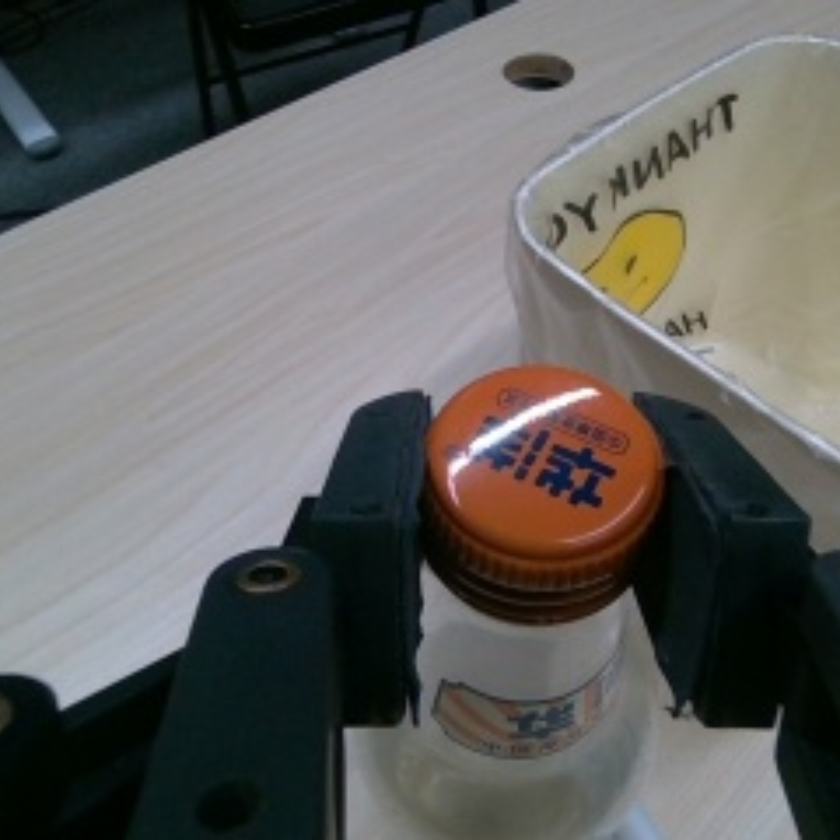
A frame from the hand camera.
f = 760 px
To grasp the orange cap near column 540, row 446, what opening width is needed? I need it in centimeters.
2.7 centimeters
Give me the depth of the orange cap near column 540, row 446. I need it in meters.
0.092 meters
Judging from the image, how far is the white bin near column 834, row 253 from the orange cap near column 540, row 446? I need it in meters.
0.262 meters
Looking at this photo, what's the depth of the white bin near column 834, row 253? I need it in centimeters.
30.3 centimeters
